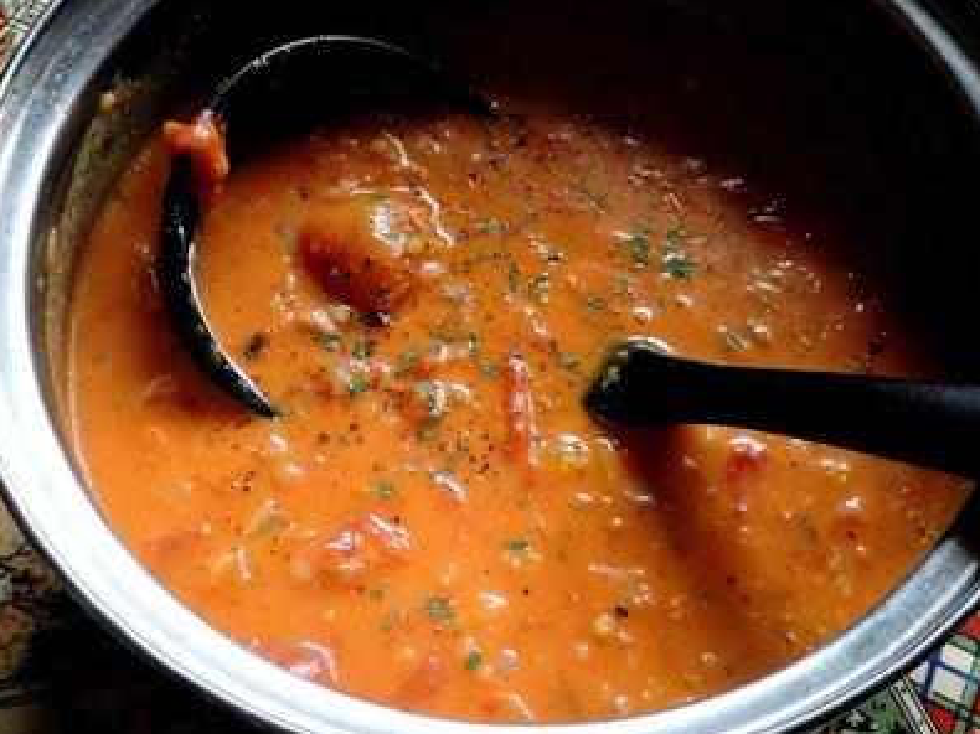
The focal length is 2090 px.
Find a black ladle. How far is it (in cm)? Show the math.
Location: (279, 115)
Edge pixels: (174, 328), (368, 40)
Apparent size = √((368 − 174)² + (328 − 40)²) = 347 px
True size ≈ 7.5 cm
Depth = focal length × true size ÷ apparent size = 2090 × 7.5 ÷ 347 = 45.2 cm
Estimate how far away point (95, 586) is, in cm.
35.6
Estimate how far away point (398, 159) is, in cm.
46.0
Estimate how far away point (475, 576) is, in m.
0.407
